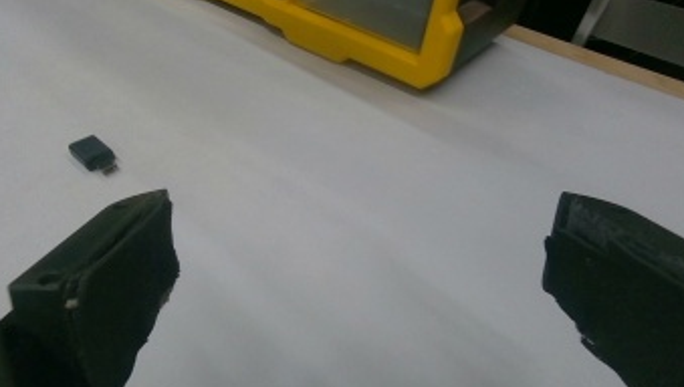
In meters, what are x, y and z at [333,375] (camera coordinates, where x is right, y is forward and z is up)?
(-0.003, 0.153, -0.063)

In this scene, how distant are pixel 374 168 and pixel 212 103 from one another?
0.359 feet

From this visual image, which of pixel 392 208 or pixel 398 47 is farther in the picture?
pixel 398 47

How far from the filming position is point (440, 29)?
0.873 ft

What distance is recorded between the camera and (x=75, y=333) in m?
0.058

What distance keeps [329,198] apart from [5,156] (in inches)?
6.54

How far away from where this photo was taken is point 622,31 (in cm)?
146.7

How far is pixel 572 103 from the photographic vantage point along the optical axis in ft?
1.066

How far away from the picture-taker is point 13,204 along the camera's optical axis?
188 millimetres

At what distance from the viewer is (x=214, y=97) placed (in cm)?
27.2

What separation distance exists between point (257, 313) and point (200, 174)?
8.6 cm

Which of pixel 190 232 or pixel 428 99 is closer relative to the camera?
pixel 190 232

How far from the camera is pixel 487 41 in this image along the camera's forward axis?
33.6cm

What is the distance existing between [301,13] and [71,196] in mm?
211

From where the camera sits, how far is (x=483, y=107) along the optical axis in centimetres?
30.4

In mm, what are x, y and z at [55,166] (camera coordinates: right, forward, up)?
(-143, 209, 14)

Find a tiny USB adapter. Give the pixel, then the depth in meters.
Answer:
(93,154), 0.209 meters

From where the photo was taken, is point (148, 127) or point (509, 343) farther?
point (148, 127)
